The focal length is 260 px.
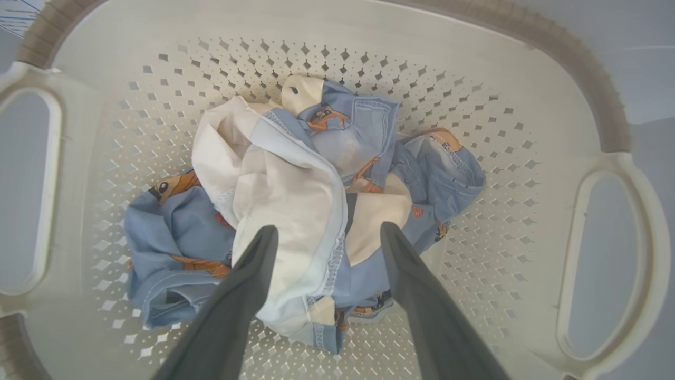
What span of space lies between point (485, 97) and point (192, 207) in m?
0.200

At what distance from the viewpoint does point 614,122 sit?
4.45 inches

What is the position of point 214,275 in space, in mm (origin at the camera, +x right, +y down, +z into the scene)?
(-73, 54, 156)

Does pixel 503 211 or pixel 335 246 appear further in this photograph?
pixel 503 211

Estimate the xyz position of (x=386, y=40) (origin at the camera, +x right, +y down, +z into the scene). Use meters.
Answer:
(0.027, -0.078, 0.140)

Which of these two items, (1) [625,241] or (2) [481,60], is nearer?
(1) [625,241]

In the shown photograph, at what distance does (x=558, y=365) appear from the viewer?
0.394 feet

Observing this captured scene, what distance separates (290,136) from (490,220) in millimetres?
151

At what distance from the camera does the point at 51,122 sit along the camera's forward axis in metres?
0.116

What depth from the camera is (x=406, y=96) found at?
0.606 ft

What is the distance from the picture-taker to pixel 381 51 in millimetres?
149

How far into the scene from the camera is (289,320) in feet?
0.531

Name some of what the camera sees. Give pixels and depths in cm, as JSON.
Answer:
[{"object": "clothes", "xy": [285, 180], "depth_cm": 14.4}, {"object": "basket", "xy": [337, 21], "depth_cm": 13.1}]

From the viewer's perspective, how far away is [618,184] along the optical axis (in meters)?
0.113

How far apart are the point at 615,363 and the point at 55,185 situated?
267 millimetres

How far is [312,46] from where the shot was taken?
15.0 cm

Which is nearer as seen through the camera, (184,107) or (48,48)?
(48,48)

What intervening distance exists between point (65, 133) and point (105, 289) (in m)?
0.090
